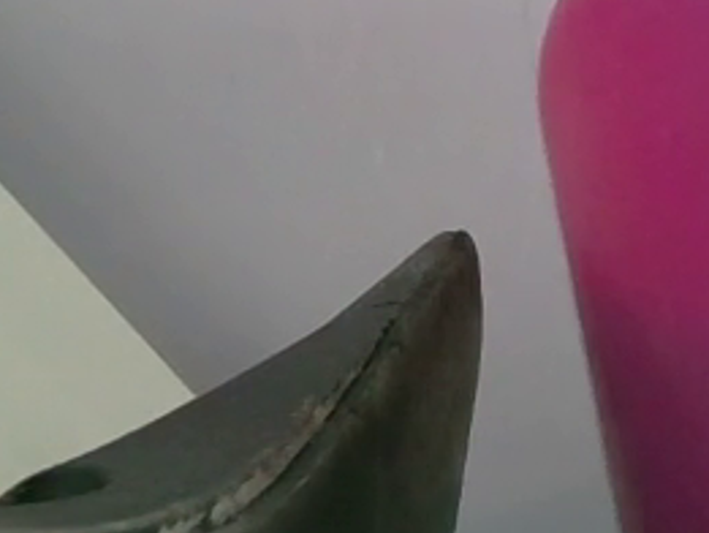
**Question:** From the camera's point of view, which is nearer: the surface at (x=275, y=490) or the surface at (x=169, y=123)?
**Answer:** the surface at (x=275, y=490)

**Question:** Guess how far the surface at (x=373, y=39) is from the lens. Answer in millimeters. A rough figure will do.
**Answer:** roughly 750 millimeters

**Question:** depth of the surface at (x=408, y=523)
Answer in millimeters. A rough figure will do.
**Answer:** roughly 111 millimeters

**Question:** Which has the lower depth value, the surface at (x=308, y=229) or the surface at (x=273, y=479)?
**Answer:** the surface at (x=273, y=479)

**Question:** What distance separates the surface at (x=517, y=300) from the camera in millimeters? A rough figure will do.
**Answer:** roughly 771 millimeters

